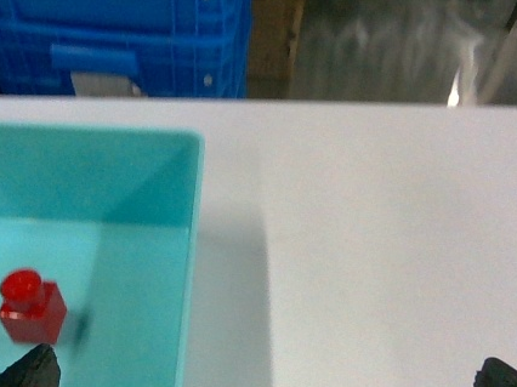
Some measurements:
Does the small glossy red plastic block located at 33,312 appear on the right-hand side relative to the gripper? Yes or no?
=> No.
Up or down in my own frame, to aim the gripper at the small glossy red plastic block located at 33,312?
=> Down.
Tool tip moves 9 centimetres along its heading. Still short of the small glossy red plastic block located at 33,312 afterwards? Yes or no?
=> Yes.
